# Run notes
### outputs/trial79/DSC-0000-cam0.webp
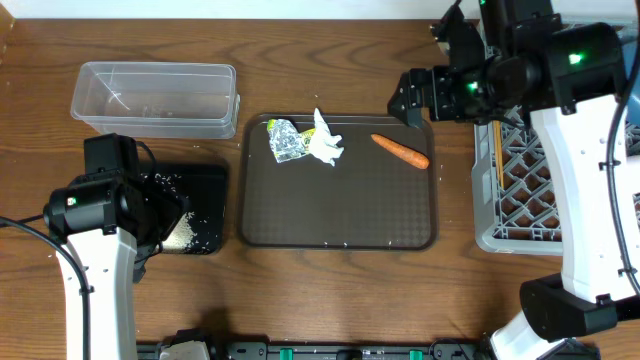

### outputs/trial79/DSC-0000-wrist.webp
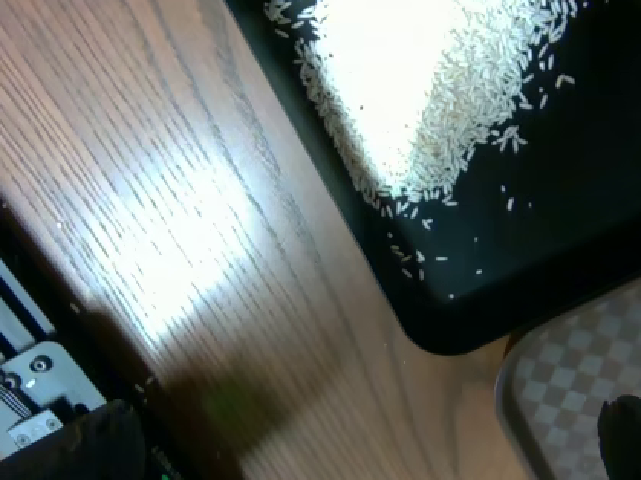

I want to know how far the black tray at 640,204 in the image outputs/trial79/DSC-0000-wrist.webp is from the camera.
24.2 cm

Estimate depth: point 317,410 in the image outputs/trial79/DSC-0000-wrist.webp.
29.0 cm

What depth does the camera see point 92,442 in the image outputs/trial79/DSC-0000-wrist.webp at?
8.3 cm

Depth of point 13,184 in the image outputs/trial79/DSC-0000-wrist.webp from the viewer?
26.9 cm

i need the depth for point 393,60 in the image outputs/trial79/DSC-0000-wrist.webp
23.5 cm

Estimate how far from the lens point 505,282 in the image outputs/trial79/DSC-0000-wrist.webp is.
25.7 cm

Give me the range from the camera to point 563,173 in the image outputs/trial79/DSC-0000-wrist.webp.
24.2 cm

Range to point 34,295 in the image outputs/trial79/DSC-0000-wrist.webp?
26.5 cm

